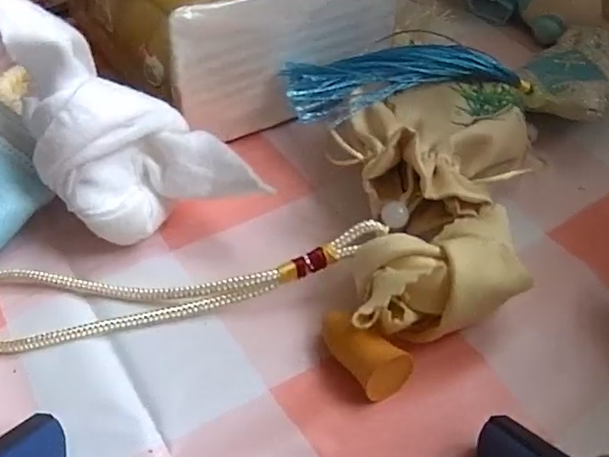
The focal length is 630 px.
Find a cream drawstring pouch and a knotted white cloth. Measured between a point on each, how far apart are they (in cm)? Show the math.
Cream drawstring pouch: at (435, 178), depth ≈ 17.4 cm
Knotted white cloth: at (102, 144), depth ≈ 17.2 cm
Difference across the image ≈ 9.5 cm
Depth difference = 17.4 − 17.2 = 0.2 cm
Distance = √(difference across the image² + depth difference²) = √(9.5² + 0.2²) = 9.5 cm
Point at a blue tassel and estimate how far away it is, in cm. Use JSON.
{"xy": [389, 76], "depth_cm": 20.8}
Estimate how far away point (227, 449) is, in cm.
15.1
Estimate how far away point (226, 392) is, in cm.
16.1
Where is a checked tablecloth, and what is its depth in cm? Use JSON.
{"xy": [196, 398], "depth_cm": 16.0}
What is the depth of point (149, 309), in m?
0.179
